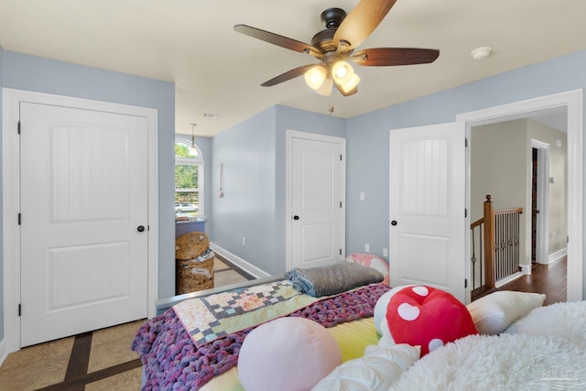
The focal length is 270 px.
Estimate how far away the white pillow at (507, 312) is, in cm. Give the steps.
Endpoints: (475, 326), (544, 294)
True size ≈ 31.3 cm
Size in pixels = sqrt((544 - 475)^2 + (326 - 294)^2) = 76 px
Depth = focal length * true size / size in pixels = 270 * 31.3 / 76 = 111.2 cm
